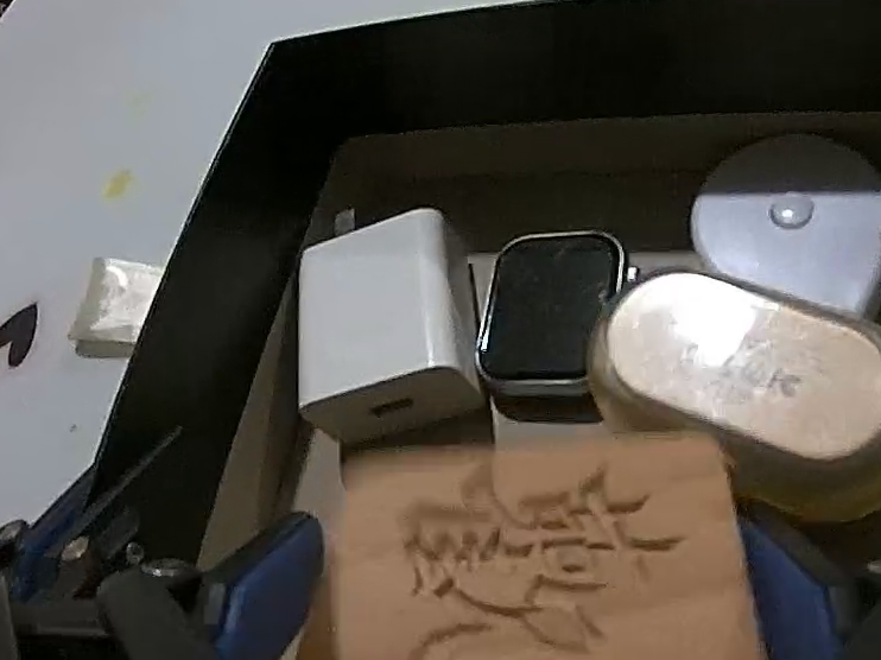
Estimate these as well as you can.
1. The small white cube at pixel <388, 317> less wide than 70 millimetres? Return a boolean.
True
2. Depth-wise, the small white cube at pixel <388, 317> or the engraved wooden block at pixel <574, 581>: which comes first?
The engraved wooden block.
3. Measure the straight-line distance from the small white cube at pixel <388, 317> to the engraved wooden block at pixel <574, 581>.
4.5 inches.
